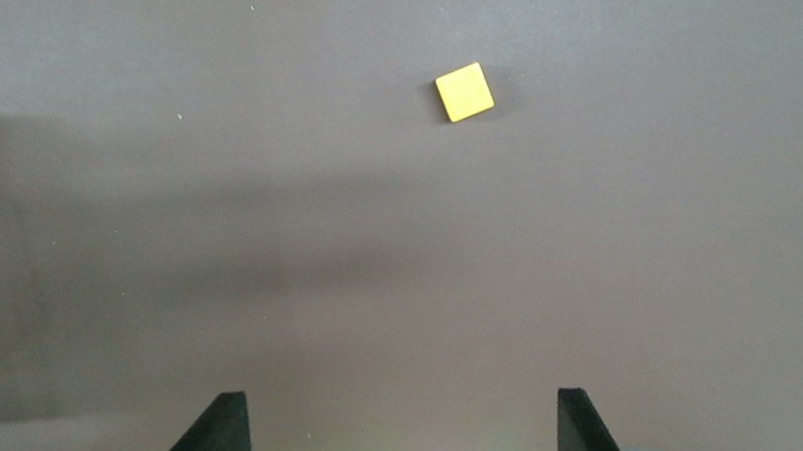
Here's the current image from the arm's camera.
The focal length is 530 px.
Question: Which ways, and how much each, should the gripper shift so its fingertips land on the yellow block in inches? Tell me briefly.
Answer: 1.7 inches to the right, 5.5 inches up and 16.5 inches forward in the hand's frame.

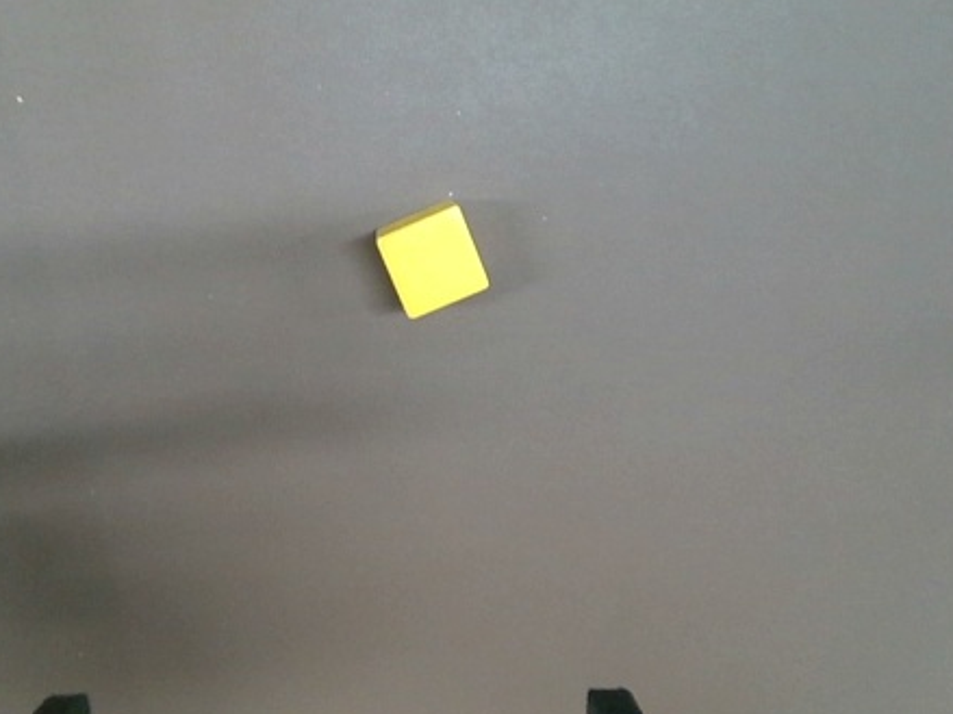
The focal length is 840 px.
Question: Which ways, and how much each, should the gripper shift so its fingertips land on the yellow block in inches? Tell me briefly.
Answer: 1.3 inches to the right, 4.1 inches up and 12.5 inches forward in the hand's frame.

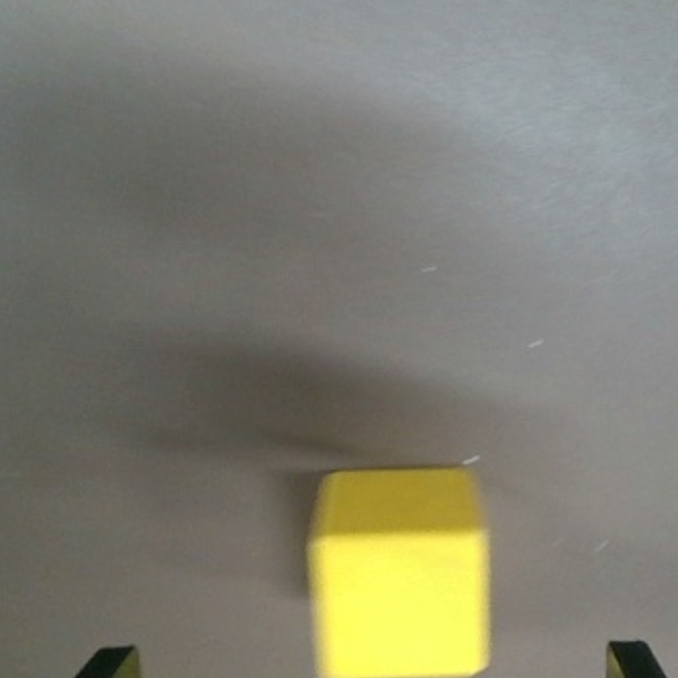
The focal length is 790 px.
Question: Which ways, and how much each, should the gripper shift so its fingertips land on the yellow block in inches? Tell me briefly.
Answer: 0.1 inches to the right, 0.1 inches up and 2.8 inches forward in the hand's frame.

